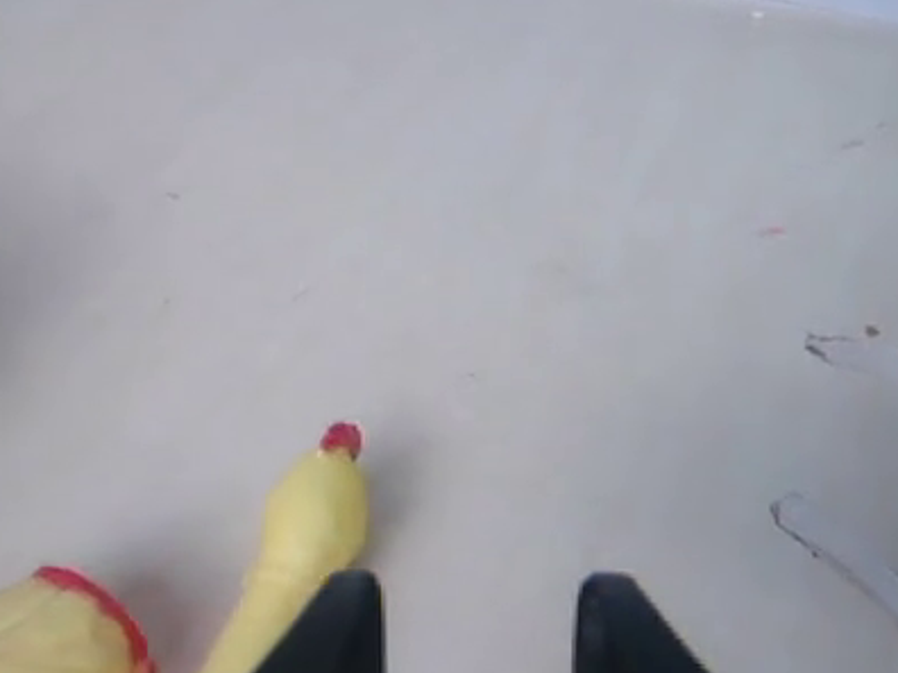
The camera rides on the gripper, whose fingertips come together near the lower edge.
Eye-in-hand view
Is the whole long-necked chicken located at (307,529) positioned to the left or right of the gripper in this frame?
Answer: Left
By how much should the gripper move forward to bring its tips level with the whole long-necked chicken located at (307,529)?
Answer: About 23.1 centimetres
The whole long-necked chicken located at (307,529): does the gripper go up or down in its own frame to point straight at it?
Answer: Down
